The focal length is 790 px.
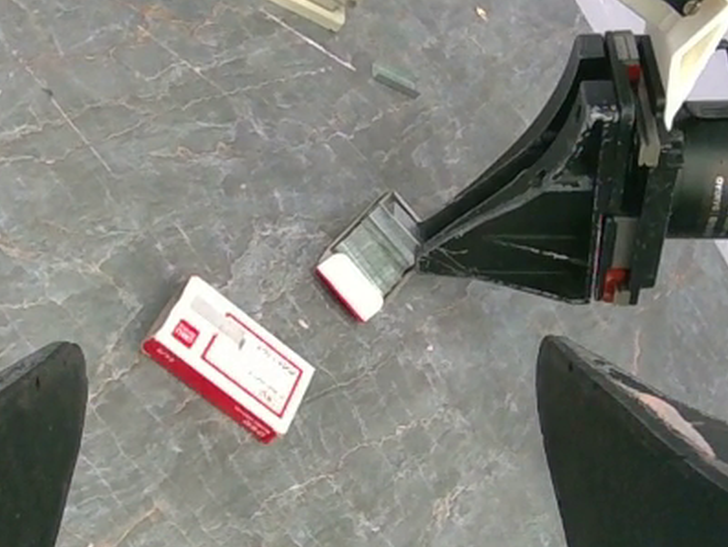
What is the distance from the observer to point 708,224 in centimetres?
31.9

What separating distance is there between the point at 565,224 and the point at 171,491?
194 millimetres

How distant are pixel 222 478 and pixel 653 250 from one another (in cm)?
19.4

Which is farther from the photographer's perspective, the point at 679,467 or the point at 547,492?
the point at 547,492

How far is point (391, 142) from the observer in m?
0.478

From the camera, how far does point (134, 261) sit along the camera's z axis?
1.090 feet

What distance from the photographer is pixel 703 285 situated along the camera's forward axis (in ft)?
2.137

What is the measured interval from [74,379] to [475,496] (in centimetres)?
29.4

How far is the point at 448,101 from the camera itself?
1.756ft

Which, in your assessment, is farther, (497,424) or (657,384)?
(657,384)

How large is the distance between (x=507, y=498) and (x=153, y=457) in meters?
0.193

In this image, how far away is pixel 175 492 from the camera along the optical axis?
11.83 inches

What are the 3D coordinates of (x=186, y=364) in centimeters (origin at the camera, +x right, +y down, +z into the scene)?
(-7.1, 3.6, 31.1)

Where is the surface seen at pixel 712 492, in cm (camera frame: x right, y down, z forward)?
(3.7, 2.3, 8.6)

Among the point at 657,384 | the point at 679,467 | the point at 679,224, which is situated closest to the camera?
the point at 679,467

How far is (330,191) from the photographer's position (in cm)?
42.7

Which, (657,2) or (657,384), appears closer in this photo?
(657,2)

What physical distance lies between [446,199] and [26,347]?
275 mm

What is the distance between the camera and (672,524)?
0.096 m

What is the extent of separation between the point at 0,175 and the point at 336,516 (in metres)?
0.199

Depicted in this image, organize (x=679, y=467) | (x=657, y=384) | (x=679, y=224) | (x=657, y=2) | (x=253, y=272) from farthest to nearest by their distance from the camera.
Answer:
(x=657, y=384)
(x=253, y=272)
(x=679, y=224)
(x=657, y=2)
(x=679, y=467)

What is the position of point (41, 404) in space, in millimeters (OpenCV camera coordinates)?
(-51, 21, 122)

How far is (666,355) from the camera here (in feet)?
1.861
